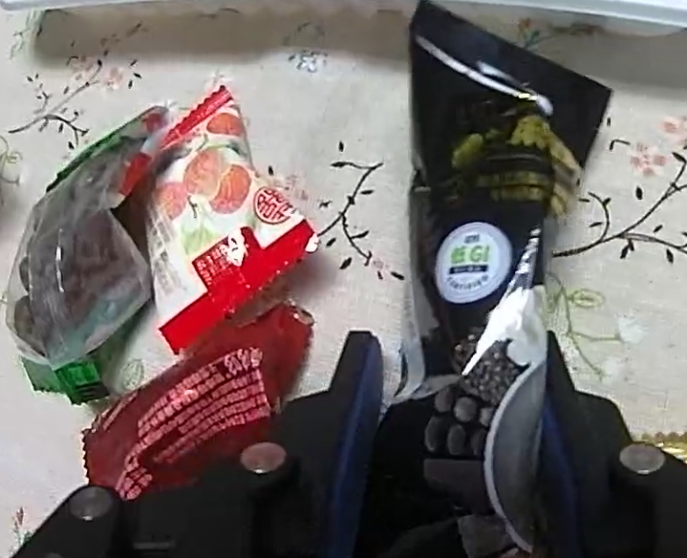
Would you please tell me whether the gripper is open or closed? The gripper is open, with its jaws apart on either side of the black packet.
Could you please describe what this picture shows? A black gripper is positioned around a long black packet, with three smaller packets lying to its left on a pale floral cloth.
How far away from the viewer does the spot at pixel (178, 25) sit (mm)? about 191 millimetres
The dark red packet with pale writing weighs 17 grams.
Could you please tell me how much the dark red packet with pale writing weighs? The dark red packet weighs 17 grams.
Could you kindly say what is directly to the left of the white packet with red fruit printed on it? A clear packet with dark contents
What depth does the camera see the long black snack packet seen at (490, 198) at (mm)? about 103 millimetres
